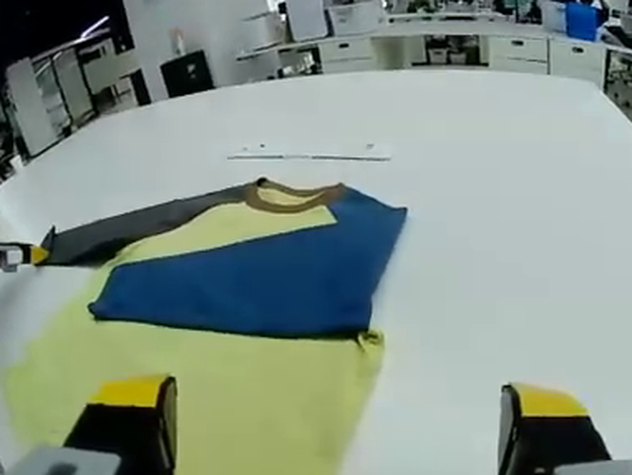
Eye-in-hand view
How far back from the lens is the yellow template at pixel <229, 409>?

Close to 8.6 inches.

Between the yellow template at pixel <229, 409> and the garment at pixel <264, 269>, what's the distance?

5.6 inches

what is distance between the spot at pixel <53, 60> and the spot at pixel <171, 326>

My estimate is 267.6 inches.

Which of the two, the spot at pixel <53, 60> or the garment at pixel <264, 269>, is further from the camera?

The spot at pixel <53, 60> is further.

Q: distance between the spot at pixel <221, 319> and the spot at pixel <481, 426>?

I get 8.5 inches.

